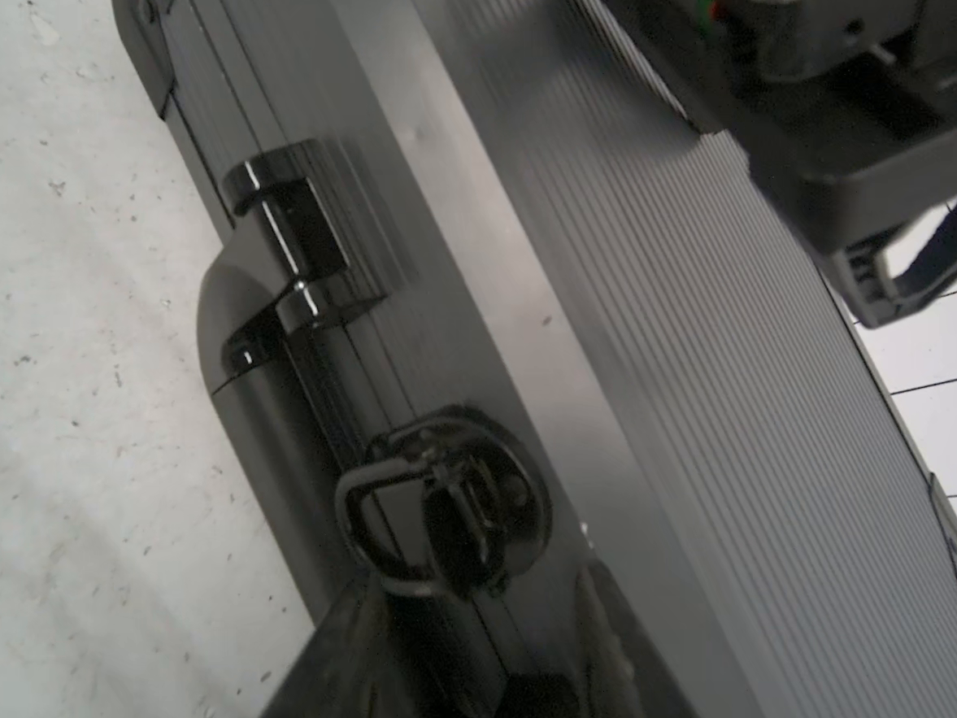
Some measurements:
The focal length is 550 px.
Operator: If I want the fingers aimed exactly at the glossy black handle near (x=240, y=338), how do I shift them without going forward? I need it in inches.
Robot: Go 2.5 inches left and 0.7 inches up.
Operator: The glossy black handle near (x=240, y=338) — how far ahead of the fingertips along the approach axis? I need it in inches.
Robot: Approx. 2.0 inches.
